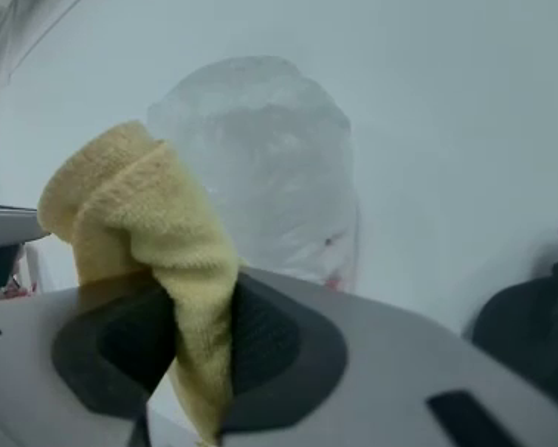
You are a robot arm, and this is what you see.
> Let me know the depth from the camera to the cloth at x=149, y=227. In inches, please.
Approximately 2.9 inches.
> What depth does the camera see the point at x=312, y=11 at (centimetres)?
Depth: 34.4 centimetres.
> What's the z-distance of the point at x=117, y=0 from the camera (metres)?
Estimated at 0.397 metres.
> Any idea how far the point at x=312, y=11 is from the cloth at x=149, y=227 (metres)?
They're about 0.521 metres apart.
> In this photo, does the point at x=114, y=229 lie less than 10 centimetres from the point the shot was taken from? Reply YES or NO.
YES.
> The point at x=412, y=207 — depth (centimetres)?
I'd estimate 41.8 centimetres.
